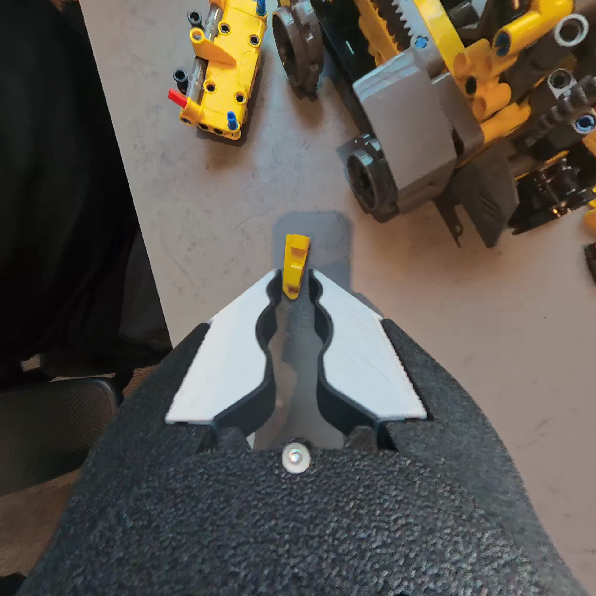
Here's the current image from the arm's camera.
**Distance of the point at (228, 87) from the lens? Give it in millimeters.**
Approximately 138mm

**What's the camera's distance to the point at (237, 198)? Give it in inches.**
Approximately 6.3in

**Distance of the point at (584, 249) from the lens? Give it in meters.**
Approximately 0.137m

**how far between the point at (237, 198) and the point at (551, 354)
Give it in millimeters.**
Approximately 206mm

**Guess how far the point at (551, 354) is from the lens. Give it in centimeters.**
Approximately 14.2cm

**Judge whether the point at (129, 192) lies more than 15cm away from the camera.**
Yes

